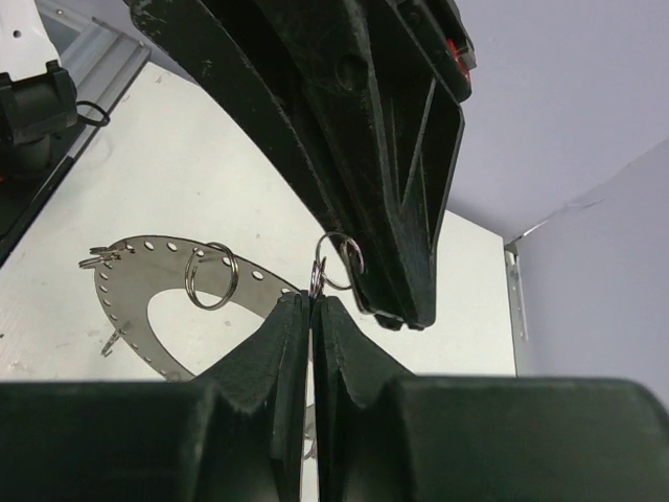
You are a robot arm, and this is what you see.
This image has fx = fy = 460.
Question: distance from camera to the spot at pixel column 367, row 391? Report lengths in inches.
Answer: approx. 2.8 inches

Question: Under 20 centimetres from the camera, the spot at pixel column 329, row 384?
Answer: yes

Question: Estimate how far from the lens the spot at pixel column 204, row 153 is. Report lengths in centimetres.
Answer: approx. 64.8 centimetres

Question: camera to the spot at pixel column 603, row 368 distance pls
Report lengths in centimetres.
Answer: approx. 65.0 centimetres

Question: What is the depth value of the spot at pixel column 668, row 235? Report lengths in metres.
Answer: approx. 0.637 metres

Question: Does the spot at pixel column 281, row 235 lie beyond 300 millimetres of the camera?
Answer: yes

